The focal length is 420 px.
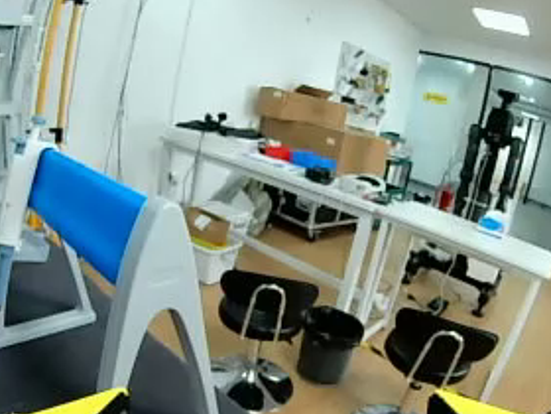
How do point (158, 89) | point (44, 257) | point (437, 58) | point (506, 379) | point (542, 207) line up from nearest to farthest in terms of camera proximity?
1. point (44, 257)
2. point (506, 379)
3. point (158, 89)
4. point (542, 207)
5. point (437, 58)

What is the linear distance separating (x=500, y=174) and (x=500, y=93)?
0.614 meters

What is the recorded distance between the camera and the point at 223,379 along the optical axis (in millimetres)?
1517

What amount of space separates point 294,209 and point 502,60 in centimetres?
390.1

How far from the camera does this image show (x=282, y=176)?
2001 millimetres

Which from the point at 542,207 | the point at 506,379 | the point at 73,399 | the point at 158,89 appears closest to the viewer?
the point at 73,399

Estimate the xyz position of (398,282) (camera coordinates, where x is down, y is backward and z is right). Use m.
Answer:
(0.419, -2.243, 0.694)

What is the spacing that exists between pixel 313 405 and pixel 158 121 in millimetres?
2226

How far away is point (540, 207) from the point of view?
472.7 centimetres

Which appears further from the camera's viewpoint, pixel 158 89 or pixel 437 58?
pixel 437 58

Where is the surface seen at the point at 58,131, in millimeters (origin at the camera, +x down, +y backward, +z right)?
(-415, -1924, -1121)

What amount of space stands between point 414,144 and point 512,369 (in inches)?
172.17

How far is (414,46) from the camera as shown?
5.534 metres

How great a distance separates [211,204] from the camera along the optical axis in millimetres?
3150

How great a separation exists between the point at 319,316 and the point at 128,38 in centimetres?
212.4

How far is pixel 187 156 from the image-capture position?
3121 millimetres

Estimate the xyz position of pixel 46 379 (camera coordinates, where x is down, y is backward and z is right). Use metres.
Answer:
(0.202, -0.418, -0.282)

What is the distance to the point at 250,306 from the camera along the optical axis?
1.273m

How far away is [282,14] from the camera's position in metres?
3.506

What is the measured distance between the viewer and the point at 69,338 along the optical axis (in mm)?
507

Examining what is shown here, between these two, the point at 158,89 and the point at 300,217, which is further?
the point at 300,217

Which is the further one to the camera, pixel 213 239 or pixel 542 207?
pixel 542 207

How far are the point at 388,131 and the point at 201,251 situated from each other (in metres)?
4.101
